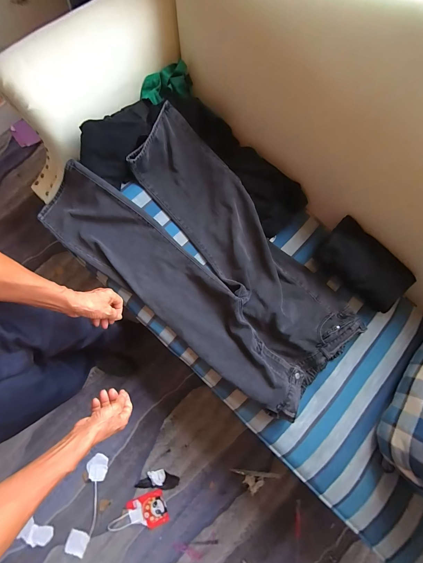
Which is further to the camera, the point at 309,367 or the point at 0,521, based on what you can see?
the point at 309,367

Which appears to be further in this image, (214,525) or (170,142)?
(214,525)

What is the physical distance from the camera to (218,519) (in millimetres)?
1002

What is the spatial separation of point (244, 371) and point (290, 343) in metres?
0.157

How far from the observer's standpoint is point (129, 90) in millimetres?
728

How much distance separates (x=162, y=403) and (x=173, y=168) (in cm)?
96.5

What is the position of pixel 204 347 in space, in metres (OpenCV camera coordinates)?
(-0.020, 0.195, 0.712)

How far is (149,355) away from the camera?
1.079 meters

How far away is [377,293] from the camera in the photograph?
0.685 meters

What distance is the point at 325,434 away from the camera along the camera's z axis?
2.283 ft

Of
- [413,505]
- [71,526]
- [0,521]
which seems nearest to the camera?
[0,521]

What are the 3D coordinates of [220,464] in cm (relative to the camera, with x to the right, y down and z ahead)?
(3.8, 79.0, 103.6)

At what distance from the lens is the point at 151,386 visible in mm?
1076

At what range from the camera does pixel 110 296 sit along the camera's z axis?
1.659 ft

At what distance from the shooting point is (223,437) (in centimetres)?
105.4

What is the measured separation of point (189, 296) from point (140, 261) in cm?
18.9

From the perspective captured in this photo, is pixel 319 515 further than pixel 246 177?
Yes

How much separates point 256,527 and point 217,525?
16.2cm

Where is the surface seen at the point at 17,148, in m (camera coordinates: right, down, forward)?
(-0.965, -0.661, 1.198)

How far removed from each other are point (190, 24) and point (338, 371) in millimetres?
1172

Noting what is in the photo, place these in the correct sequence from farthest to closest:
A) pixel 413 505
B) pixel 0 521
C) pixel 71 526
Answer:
pixel 71 526
pixel 413 505
pixel 0 521

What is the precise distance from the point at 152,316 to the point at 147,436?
2.130ft

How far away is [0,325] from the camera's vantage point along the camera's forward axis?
39.4 centimetres
